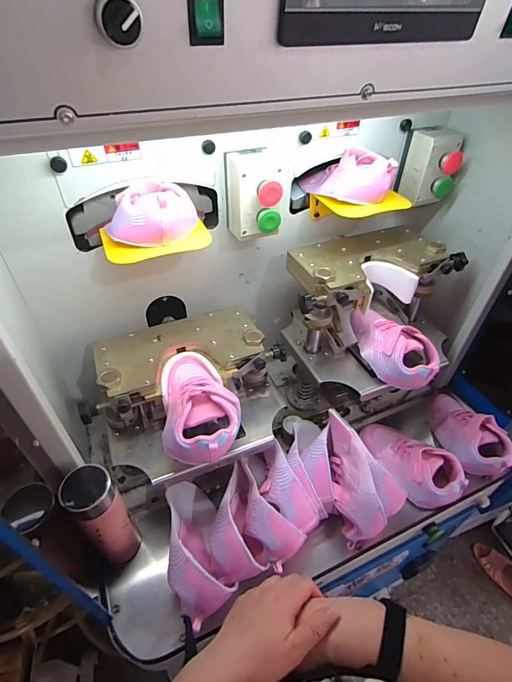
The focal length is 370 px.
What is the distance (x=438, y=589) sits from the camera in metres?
1.304

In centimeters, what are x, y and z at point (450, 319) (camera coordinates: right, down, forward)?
(43.9, -4.9, 83.3)

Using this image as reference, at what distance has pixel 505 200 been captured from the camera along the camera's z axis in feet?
2.150

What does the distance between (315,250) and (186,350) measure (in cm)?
30.8

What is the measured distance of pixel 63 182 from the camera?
0.510m

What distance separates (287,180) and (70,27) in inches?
17.97

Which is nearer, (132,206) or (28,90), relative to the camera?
(28,90)

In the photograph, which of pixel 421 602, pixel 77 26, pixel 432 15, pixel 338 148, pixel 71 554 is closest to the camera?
pixel 77 26

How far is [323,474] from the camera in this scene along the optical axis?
2.087ft

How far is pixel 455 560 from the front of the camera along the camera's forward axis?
137.3cm

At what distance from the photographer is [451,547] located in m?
1.401

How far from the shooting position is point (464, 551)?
4.566 ft

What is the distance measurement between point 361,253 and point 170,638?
0.717 meters

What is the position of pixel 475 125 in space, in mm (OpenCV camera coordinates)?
(411, -407, 688)

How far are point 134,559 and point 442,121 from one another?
3.300ft

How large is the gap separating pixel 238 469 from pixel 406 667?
1.192 feet

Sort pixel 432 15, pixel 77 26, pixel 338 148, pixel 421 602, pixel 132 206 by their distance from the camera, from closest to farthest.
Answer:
1. pixel 77 26
2. pixel 432 15
3. pixel 132 206
4. pixel 338 148
5. pixel 421 602

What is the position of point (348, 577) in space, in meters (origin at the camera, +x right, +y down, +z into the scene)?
(0.173, 0.442, 0.695)

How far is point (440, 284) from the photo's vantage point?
84.6 cm

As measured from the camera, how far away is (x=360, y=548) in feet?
2.083

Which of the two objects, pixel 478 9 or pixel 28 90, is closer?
pixel 28 90

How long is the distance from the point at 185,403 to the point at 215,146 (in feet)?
1.302

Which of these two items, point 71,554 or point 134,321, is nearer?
point 71,554
